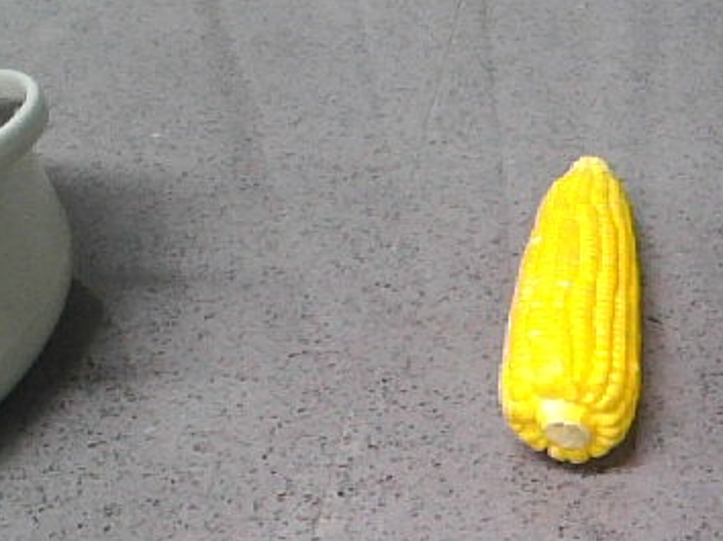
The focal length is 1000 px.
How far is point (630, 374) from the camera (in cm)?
36.3
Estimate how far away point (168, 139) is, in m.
0.572
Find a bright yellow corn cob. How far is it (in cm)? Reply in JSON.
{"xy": [570, 364], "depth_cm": 35.2}
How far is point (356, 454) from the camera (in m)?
0.388
